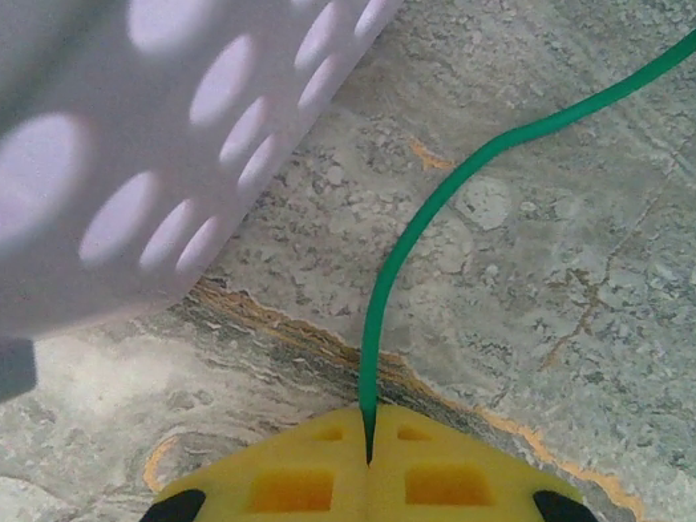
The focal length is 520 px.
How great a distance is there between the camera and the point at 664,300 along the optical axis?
10.0 centimetres

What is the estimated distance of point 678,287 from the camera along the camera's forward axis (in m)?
0.100

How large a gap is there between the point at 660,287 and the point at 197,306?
89 millimetres

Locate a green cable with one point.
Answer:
(461, 175)

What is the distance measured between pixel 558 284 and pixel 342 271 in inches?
1.64

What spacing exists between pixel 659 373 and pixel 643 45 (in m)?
0.066

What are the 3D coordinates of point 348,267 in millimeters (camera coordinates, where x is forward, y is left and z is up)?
(98, 0, -1)

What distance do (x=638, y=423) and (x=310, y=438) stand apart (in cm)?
6.4

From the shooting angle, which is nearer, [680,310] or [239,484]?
[239,484]

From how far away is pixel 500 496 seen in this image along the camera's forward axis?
6.3 centimetres

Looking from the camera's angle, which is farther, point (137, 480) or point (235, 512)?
point (137, 480)

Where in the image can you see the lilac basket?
(129, 122)

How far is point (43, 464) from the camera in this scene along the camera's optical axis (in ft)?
0.310

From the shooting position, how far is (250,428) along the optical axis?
0.096m

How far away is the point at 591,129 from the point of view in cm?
10.1

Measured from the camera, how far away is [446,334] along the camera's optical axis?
9.8 centimetres

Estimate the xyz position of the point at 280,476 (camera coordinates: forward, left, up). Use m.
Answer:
(0.073, 0.009, -0.029)

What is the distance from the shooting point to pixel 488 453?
0.240 ft
